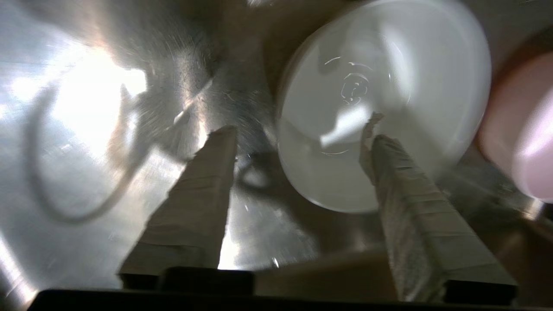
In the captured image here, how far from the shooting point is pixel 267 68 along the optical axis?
17.1 centimetres

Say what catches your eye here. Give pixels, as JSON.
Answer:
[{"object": "pink bowl", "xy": [522, 129]}]

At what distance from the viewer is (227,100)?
17.4cm

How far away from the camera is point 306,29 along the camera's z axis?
6.53 inches

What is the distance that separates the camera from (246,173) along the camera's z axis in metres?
0.20
